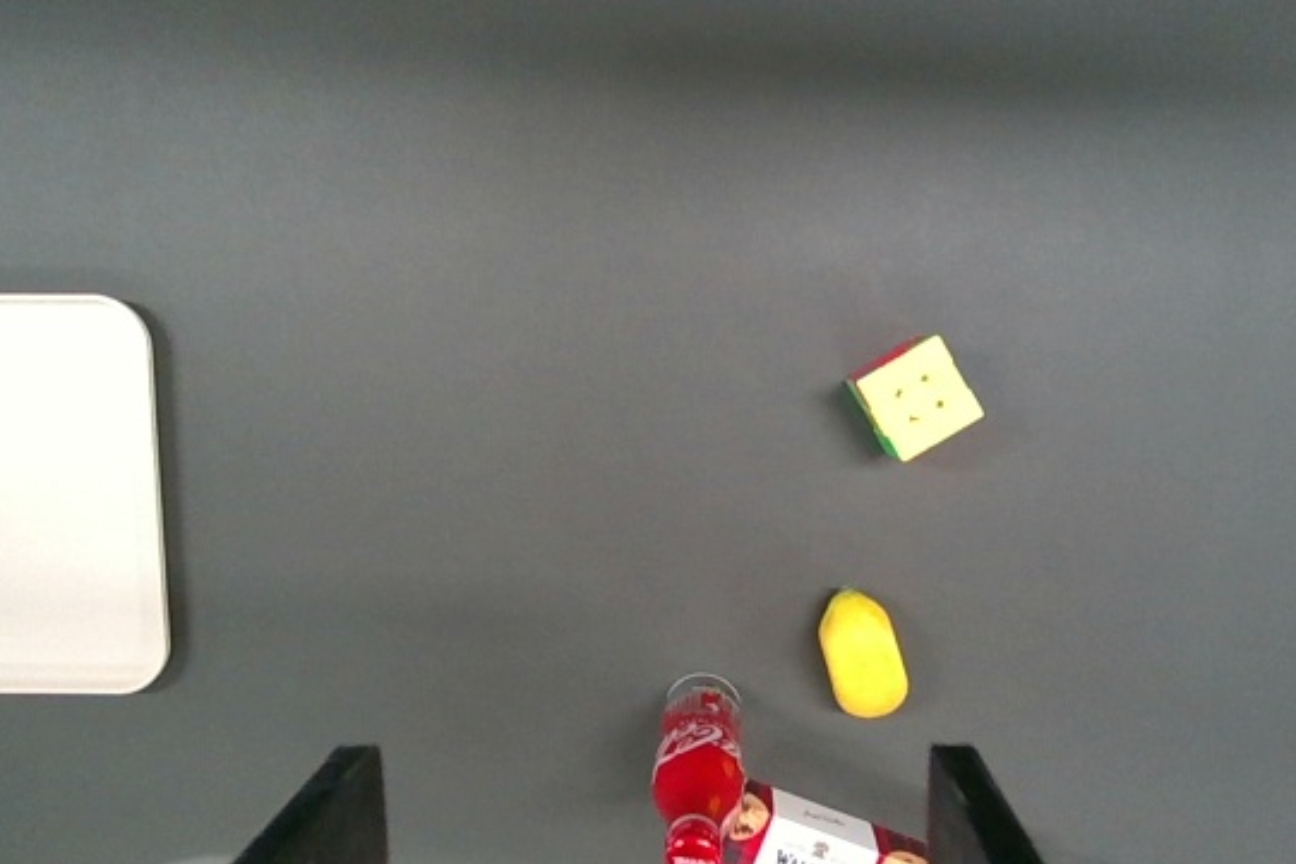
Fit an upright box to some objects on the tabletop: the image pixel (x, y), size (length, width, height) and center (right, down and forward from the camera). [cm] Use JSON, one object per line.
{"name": "yellow mango", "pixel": [860, 646], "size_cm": [7.9, 4.6, 4.8], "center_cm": [13.5, 14.0, 58.8]}

